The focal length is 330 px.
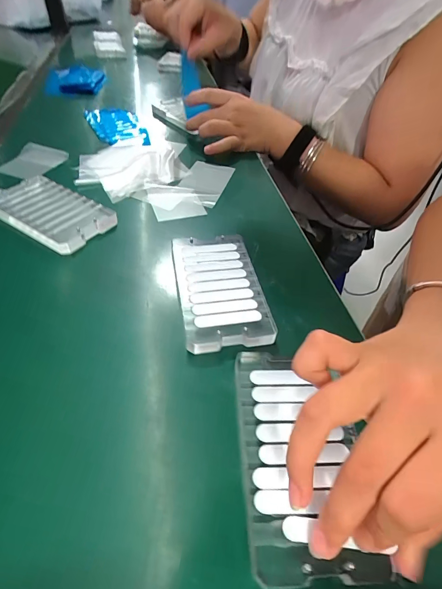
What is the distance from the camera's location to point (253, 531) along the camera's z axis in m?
0.159

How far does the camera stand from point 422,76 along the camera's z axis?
0.417m

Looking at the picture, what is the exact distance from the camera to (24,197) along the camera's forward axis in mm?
347

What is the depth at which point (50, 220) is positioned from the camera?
317 millimetres

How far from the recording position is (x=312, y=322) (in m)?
0.269

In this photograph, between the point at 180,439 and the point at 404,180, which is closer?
the point at 180,439

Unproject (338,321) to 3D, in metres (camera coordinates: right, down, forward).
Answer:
(0.098, 0.022, 0.272)

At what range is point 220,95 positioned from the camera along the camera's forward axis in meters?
0.433

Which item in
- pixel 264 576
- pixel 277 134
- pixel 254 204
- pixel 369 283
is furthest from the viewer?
pixel 369 283

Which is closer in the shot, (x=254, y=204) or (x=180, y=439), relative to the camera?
(x=180, y=439)

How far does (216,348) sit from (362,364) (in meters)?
0.107

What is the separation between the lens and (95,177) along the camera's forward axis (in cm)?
39.1

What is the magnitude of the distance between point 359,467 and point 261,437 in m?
0.063

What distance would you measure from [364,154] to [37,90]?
546mm

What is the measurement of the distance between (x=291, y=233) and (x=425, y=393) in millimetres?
251

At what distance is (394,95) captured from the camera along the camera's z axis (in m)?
0.427

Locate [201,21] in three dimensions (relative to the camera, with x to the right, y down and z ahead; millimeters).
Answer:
(-30, -417, 499)

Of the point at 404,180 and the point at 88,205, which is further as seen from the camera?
the point at 404,180

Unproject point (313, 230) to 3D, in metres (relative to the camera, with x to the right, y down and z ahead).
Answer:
(0.172, -0.119, 0.605)

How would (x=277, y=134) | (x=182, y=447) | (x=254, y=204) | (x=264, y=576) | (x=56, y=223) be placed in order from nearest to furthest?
(x=264, y=576)
(x=56, y=223)
(x=182, y=447)
(x=254, y=204)
(x=277, y=134)

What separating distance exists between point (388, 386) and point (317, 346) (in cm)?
3.5

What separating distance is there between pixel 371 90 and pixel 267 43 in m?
0.199

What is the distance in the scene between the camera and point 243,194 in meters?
0.414
